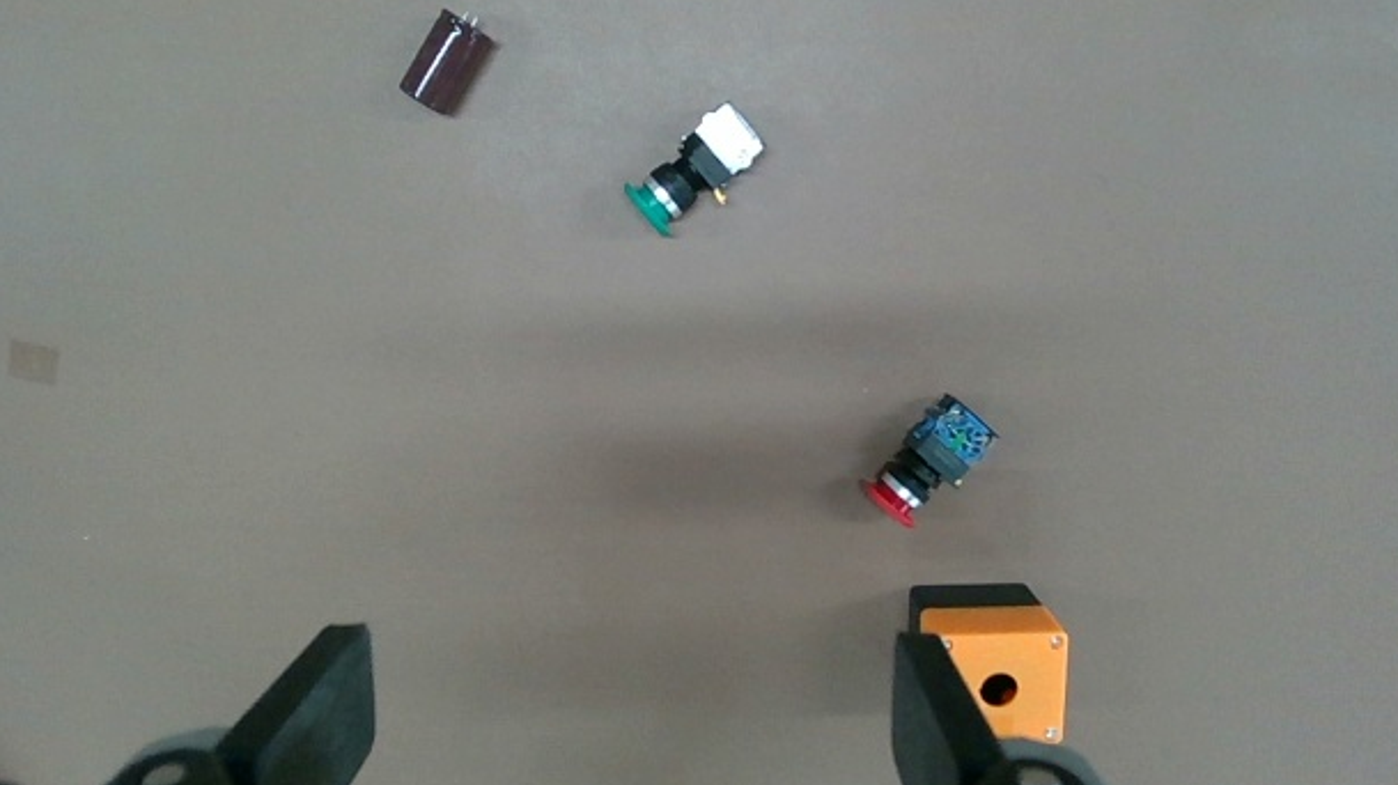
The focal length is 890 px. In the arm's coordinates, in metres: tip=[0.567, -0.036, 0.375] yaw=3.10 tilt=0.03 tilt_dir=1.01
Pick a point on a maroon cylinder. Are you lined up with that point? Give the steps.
Maroon cylinder: pixel (455, 49)
Where the gripper would land: (683, 339)
Error right in the image ≈ -0.123 m
Error up in the image ≈ 0.168 m
Image right, in the arm's axes = (cos(yaw), sin(yaw)) = (cos(3.10), sin(3.10)) = (-0.999, 0.042)
Image up, in the arm's axes = (-sin(yaw), cos(yaw)) = (-0.042, -0.999)
Move = error right × image right + error up × image up = -0.123 × (-0.999, 0.042) + 0.168 × (-0.042, -0.999) = (0.116, -0.173) m
Goal = tip + move = (0.567, -0.036) + (0.116, -0.173) = (0.683, -0.209) m
Length of the move = √(0.116² + (-0.173)²) = 0.208 m
Lined up (within 0.02 m)? 0.208 ≥ 0.02, so no
